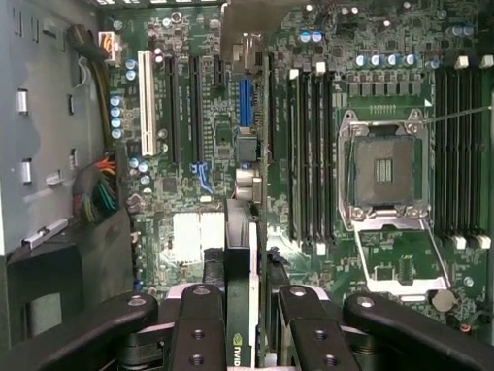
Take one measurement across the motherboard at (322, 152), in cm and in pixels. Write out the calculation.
Real size ≈ 30.5 cm
Opposite edges: (127, 161), (489, 146)
Size in pixels = √((489 − 127)² + (161 − 146)²) = 362 px
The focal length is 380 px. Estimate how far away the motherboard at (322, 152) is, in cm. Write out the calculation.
Distance = focal length × real size / size in pixels = 380 × 30.5 / 362 = 32.0 cm
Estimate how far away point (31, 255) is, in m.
0.197
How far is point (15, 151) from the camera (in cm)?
19.9
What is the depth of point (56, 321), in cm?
20.7
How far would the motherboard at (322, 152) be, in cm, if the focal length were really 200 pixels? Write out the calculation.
Distance = focal length × real size / size in pixels = 200 × 30.5 / 362 = 16.9 cm
